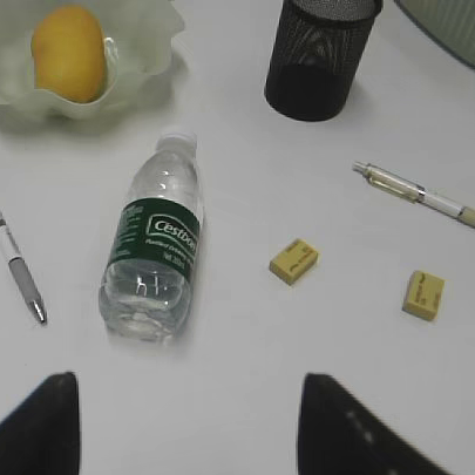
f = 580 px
Q: Depth reading at the bottle?
A: approx. 355 millimeters
Q: How wide is the bottle where the fingers would close on it?
A: approx. 53 millimeters
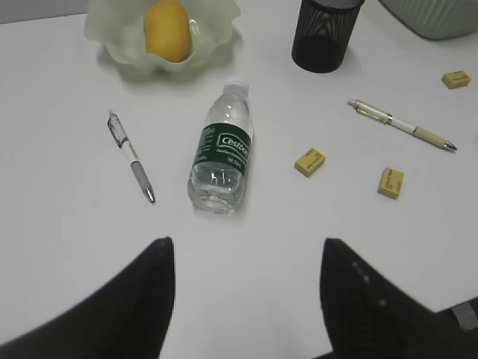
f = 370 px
Q: Depth reading at the bottle?
A: approx. 361 millimeters
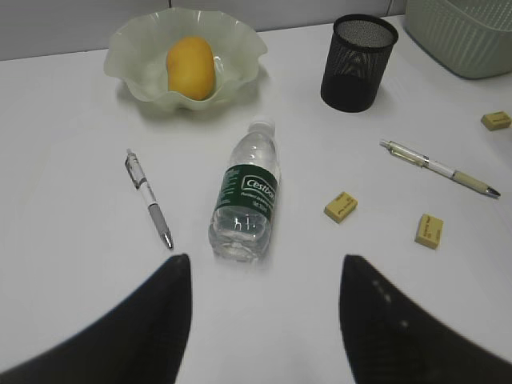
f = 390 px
Q: Depth reading at the silver pen @ x=397, y=150?
A: approx. 486 millimeters
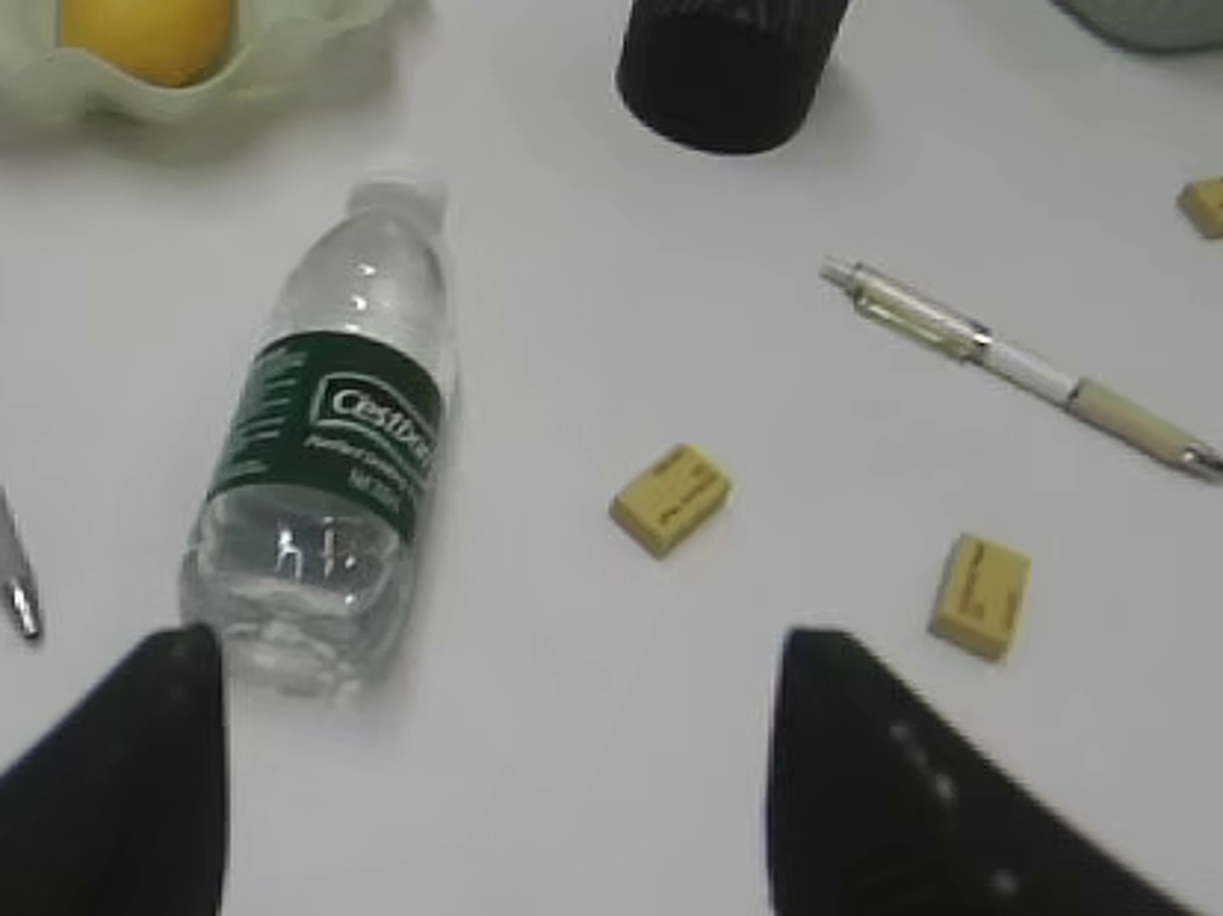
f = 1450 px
Q: Depth reading at the silver pen @ x=893, y=305?
A: approx. 497 millimeters
